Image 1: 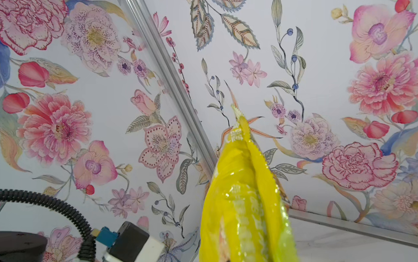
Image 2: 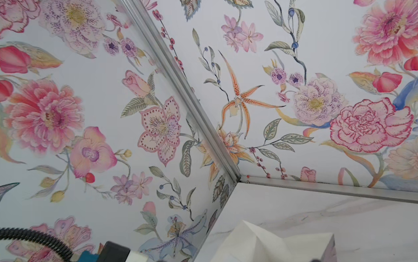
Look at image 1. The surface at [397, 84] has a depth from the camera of 35.5 cm.
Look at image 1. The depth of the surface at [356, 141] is 44.7 cm.
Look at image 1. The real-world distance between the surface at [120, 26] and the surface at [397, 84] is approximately 60.9 cm.
